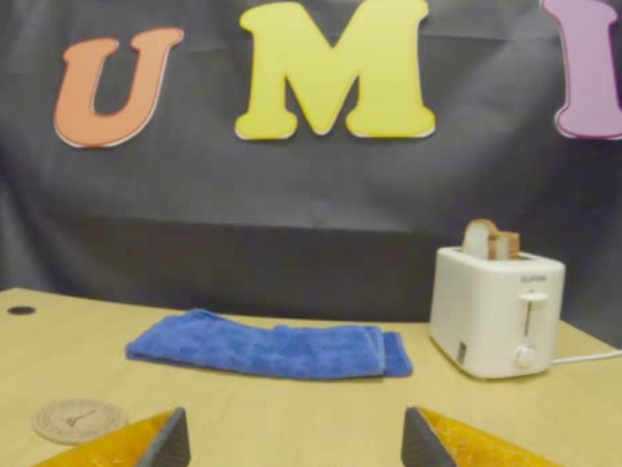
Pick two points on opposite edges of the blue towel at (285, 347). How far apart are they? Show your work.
True size ≈ 36.5 cm
Opposite edges: (142, 334), (409, 359)
Size in the image = √((409 − 142)² + (359 − 334)²) = 268 px
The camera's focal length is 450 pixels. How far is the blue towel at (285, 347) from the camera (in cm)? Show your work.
Distance = focal length × true size / size in the image = 450 × 36.5 / 268 = 61.3 cm
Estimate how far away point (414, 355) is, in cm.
60.5
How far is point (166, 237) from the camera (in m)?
0.830
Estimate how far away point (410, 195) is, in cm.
72.3
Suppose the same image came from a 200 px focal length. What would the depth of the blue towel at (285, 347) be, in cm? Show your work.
Distance = focal length × true size / size in the image = 200 × 36.5 / 268 = 27.2 cm
